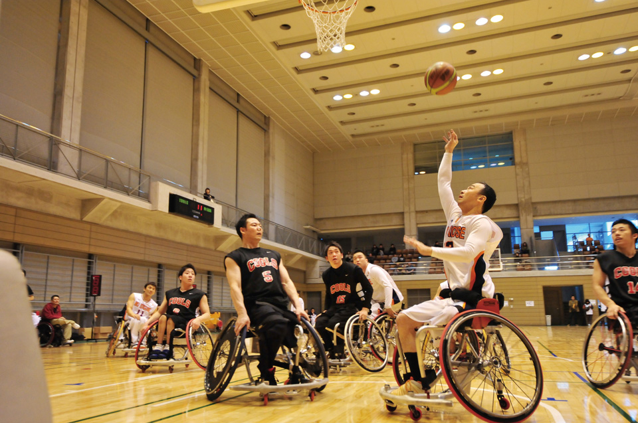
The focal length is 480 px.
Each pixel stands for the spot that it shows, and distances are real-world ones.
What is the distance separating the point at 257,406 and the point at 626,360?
8.99ft

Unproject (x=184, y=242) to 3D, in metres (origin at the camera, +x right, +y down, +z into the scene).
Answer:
(-4.21, 0.96, 14.89)

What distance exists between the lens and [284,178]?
2158 centimetres

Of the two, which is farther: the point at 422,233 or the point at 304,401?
the point at 422,233

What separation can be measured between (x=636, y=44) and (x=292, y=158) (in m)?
13.9

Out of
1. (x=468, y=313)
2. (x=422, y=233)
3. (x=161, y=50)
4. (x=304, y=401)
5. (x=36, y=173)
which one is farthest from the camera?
(x=422, y=233)

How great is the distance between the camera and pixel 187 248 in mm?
15211

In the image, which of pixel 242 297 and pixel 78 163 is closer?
pixel 242 297

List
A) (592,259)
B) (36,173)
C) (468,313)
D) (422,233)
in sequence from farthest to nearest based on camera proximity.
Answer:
(422,233) → (592,259) → (36,173) → (468,313)

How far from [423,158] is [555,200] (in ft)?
20.4

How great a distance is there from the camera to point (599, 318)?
12.7ft

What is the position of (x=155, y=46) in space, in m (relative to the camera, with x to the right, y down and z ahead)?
(-4.87, -4.93, 14.18)

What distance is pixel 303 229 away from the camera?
23125mm

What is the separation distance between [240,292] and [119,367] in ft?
10.9

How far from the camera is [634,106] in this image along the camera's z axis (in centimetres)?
1966

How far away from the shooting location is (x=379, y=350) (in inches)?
221

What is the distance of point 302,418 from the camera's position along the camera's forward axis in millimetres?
2820

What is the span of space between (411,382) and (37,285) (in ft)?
33.6

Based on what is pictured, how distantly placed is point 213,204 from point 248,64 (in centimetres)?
502

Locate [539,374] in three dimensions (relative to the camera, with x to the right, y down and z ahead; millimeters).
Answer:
(1226, 910, 2646)

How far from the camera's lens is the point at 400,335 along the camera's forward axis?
295cm

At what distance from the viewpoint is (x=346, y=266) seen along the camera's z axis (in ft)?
18.4

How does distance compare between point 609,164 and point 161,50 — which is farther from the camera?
point 609,164
